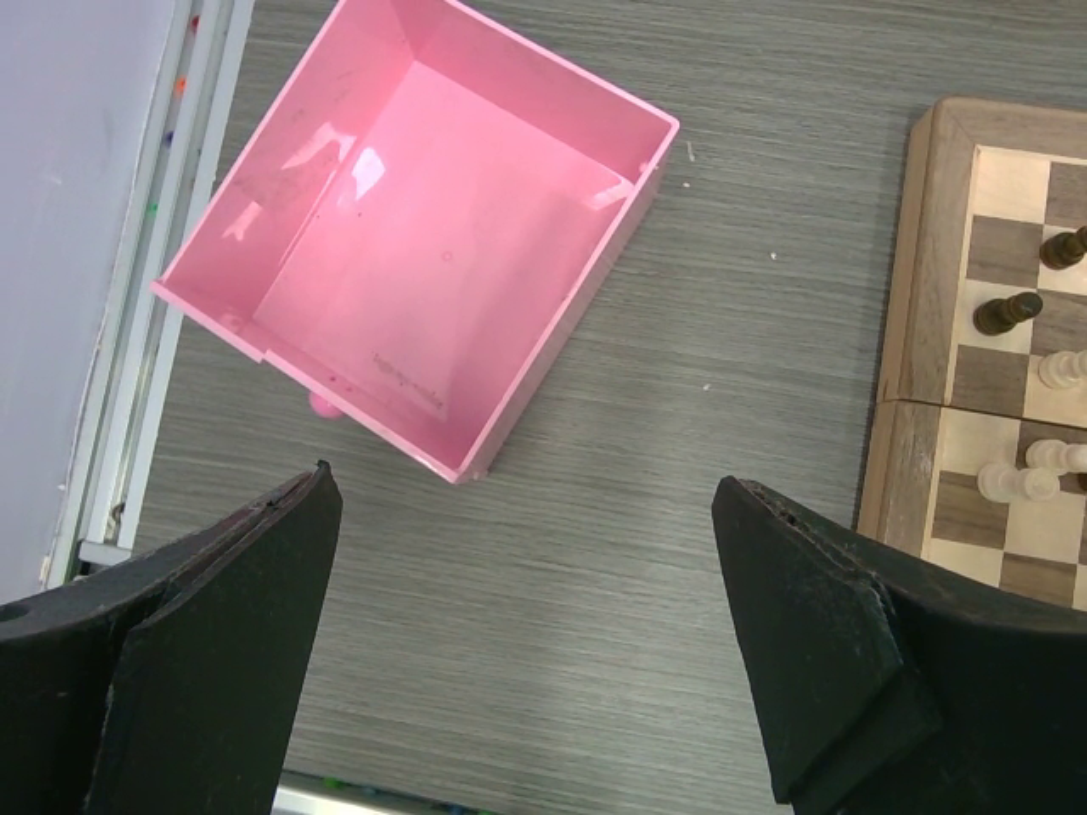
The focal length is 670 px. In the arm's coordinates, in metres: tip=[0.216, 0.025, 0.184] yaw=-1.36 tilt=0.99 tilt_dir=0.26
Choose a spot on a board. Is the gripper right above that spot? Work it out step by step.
Board: pixel (994, 168)
Spot straight below the gripper: (561, 489)
Gap right in the image ≈ 0.196 m
Gap up in the image ≈ 0.142 m
Image right, in the arm's axes = (cos(yaw), sin(yaw)) = (cos(-1.36), sin(-1.36)) = (0.209, -0.978)
Image up, in the arm's axes = (-sin(yaw), cos(yaw)) = (0.978, 0.209)
Move = gap right · image right + gap up · image up = 0.196 · (0.209, -0.978) + 0.142 · (0.978, 0.209) = (0.180, -0.162) m
Target = tip + move = (0.216, 0.025) + (0.180, -0.162) = (0.396, -0.137) m
Length of the move = √(0.180² + (-0.162)²) = 0.242 m
Lined up (within 0.02 m)? 0.242 ≥ 0.02, so no
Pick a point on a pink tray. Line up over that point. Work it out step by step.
Pink tray: pixel (439, 191)
Spot straight below the gripper: (561, 489)
Gap right in the image ≈ -0.060 m
Gap up in the image ≈ 0.149 m
Image right, in the arm's axes = (cos(yaw), sin(yaw)) = (cos(-1.36), sin(-1.36)) = (0.209, -0.978)
Image up, in the arm's axes = (-sin(yaw), cos(yaw)) = (0.978, 0.209)
Move = gap right · image right + gap up · image up = -0.060 · (0.209, -0.978) + 0.149 · (0.978, 0.209) = (0.133, 0.090) m
Target = tip + move = (0.216, 0.025) + (0.133, 0.090) = (0.349, 0.115) m
Length of the move = √(0.133² + 0.090²) = 0.161 m
Lined up before the move (within 0.02 m)? 0.161 ≥ 0.02, so no
